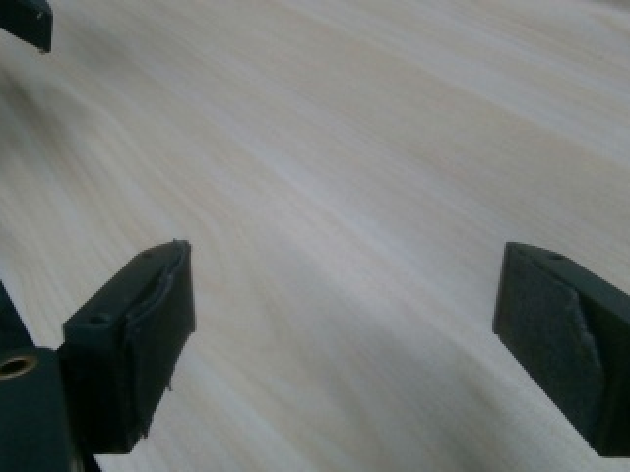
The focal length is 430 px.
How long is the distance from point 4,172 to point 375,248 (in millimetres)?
182

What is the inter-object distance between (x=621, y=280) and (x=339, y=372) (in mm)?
89

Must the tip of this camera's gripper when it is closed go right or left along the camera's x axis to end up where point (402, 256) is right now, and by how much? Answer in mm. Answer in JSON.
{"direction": "right", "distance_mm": 24}

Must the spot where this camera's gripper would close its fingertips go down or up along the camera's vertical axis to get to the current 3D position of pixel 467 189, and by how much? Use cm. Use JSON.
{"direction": "up", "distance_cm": 2.5}

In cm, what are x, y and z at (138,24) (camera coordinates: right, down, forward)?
(-10.2, -12.2, 24.3)

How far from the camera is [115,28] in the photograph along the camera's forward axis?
0.246m

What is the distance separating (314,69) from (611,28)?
0.415 ft

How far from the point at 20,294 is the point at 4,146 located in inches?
3.57

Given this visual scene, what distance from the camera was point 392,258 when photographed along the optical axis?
0.146 metres

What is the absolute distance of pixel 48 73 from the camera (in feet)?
0.769

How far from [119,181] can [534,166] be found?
16.7 cm

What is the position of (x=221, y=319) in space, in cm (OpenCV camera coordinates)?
(-3.2, 2.9, 14.5)

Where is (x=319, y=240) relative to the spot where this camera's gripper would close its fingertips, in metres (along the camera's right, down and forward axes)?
(-0.004, -0.007, 0.041)

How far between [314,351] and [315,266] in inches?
1.16

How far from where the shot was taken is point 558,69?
17.5 cm

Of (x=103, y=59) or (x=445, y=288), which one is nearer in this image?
(x=445, y=288)

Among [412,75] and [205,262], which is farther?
[412,75]

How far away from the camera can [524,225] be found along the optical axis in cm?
14.4

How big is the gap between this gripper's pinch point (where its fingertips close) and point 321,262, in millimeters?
37

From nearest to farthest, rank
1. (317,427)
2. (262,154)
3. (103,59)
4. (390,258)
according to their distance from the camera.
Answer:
(317,427), (390,258), (262,154), (103,59)

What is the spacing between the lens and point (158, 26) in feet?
0.784

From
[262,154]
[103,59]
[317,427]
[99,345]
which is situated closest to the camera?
[99,345]

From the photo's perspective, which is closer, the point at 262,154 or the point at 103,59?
the point at 262,154

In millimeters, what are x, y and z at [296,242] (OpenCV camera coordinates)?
(-7, 3, 155)

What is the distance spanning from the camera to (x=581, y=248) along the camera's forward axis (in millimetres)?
137

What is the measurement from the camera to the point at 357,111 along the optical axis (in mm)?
182

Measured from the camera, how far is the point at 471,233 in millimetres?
145
